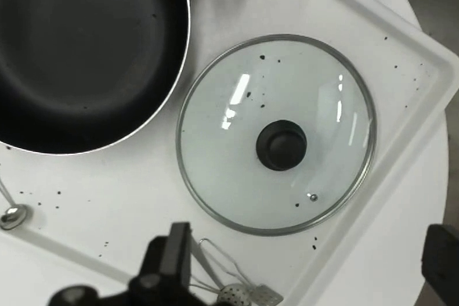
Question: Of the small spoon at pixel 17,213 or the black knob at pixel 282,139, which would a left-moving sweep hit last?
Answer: The small spoon

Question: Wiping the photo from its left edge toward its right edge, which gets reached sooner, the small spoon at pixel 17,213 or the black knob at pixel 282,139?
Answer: The small spoon

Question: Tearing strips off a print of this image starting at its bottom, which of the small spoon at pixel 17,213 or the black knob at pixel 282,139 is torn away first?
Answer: The small spoon

